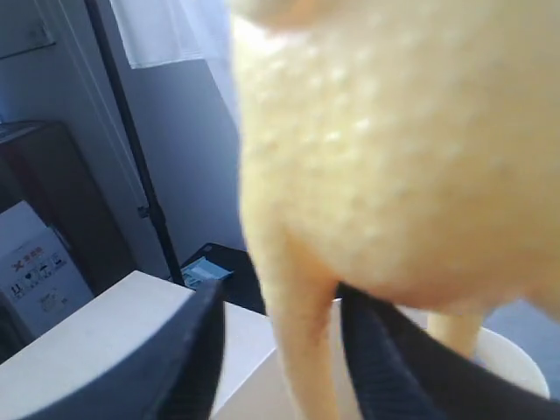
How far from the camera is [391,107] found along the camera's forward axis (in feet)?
0.236

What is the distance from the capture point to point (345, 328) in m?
0.115

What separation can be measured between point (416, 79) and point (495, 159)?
0.058ft

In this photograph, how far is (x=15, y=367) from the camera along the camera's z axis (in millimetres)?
621

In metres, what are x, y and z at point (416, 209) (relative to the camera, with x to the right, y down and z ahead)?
(0.023, 0.003, 0.073)

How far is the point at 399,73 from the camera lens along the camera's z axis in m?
0.071

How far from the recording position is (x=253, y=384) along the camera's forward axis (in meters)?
0.342

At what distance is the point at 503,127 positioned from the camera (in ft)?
0.220

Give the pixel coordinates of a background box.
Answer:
(35, 263)

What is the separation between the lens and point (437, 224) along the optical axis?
0.073 meters

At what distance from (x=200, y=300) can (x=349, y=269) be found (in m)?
0.037

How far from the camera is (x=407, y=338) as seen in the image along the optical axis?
83mm

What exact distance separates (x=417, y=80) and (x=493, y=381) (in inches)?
1.91

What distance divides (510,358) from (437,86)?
0.306 metres

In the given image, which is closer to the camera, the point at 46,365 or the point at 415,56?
the point at 415,56

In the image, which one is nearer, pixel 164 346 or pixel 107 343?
pixel 164 346

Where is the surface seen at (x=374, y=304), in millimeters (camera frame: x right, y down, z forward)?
(21, 25, 96)

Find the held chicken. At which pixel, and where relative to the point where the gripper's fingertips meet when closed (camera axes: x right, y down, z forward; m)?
(394, 157), offset (0.018, -0.039, -0.047)

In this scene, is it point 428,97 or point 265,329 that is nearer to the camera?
point 428,97
